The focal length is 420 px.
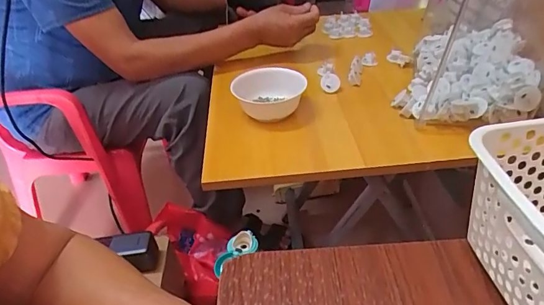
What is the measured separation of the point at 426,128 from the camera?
23.63 inches

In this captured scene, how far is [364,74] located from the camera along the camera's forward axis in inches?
32.14

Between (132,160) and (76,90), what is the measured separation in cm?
19.6

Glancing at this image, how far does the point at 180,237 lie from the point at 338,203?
0.45 meters

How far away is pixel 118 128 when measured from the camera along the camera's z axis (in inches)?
33.82

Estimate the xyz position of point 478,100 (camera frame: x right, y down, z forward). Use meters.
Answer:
(0.286, -0.073, 0.577)

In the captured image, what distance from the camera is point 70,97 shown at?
0.83 m

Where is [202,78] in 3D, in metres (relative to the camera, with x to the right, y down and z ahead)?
(-0.128, -0.137, 0.766)

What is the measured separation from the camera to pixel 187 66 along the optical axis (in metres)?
0.79

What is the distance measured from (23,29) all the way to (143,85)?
28.6cm

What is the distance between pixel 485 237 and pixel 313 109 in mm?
398

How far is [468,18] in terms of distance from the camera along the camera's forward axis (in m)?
0.80

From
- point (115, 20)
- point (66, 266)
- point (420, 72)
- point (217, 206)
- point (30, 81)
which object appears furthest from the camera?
point (217, 206)

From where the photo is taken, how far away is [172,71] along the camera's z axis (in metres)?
0.78

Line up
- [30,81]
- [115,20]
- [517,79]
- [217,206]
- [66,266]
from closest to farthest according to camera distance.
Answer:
[66,266] < [517,79] < [115,20] < [30,81] < [217,206]

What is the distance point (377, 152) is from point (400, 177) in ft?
1.34

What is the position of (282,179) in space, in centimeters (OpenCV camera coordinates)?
(1.4, 3.5, 54.0)

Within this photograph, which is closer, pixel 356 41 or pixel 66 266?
pixel 66 266

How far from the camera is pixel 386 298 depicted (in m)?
0.35

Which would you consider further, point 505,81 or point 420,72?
point 420,72

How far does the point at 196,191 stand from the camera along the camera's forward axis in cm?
88.4

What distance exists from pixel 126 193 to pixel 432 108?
0.73m

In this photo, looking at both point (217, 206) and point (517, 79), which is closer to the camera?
point (517, 79)
